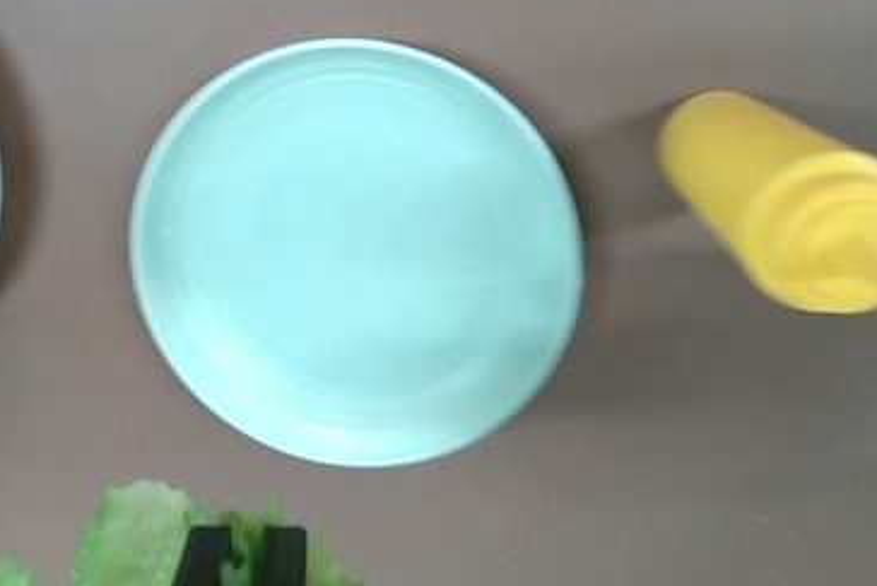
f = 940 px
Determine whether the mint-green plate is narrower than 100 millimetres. nope
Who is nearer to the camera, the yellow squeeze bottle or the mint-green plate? the yellow squeeze bottle
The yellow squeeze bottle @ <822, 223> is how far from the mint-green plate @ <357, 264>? 215 millimetres
